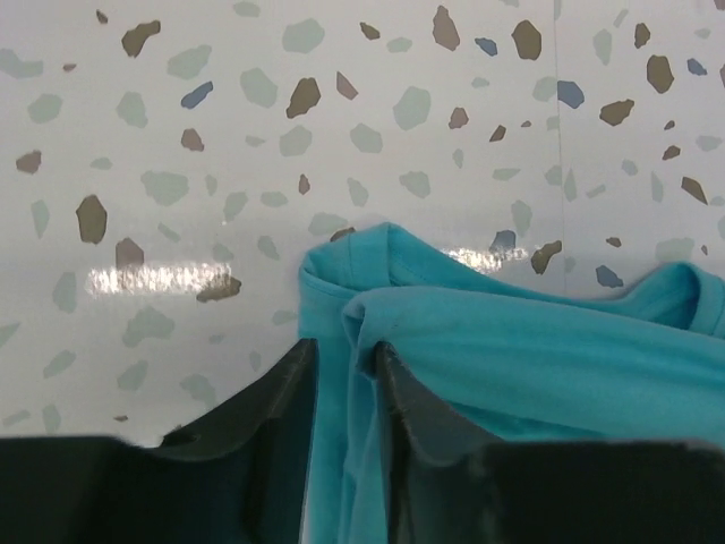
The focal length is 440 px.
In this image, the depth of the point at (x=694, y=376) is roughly 0.16 meters.
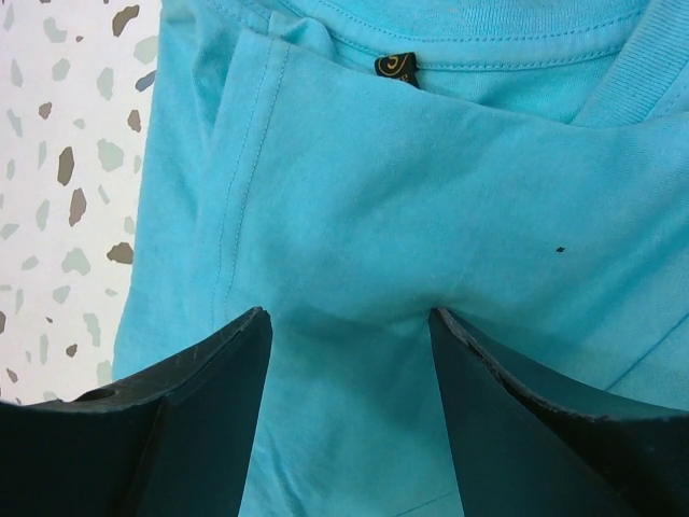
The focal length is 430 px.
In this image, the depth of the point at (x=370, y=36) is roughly 0.15 meters.
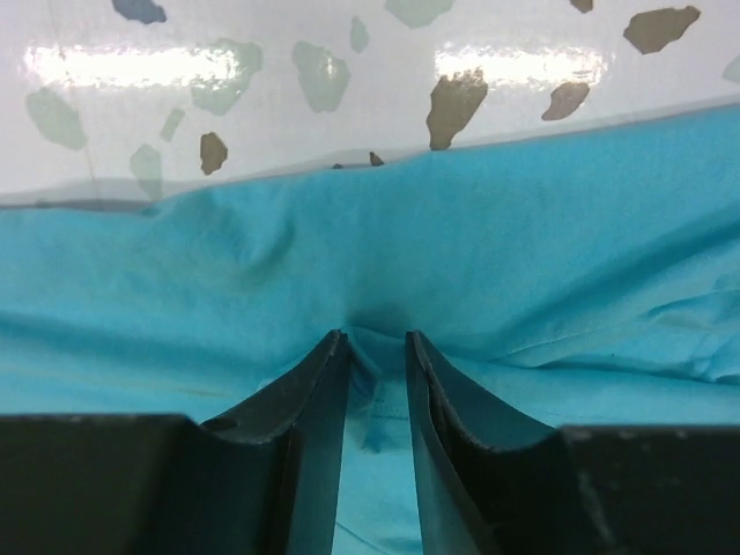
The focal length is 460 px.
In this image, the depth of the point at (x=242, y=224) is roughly 0.14 meters.
